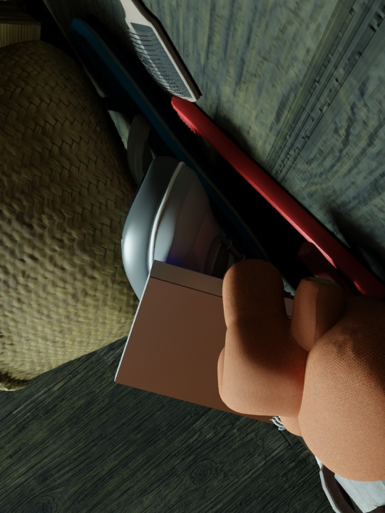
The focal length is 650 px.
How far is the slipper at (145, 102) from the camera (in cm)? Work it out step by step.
Opposite edges: (70, 30), (269, 255)
Real size parallel to the image plane ≈ 27.5 cm
Size in the image = √((269 - 70)² + (255 - 30)²) = 300 px
Depth = focal length × real size / size in the image = 650 × 27.5 / 300 = 59.6 cm
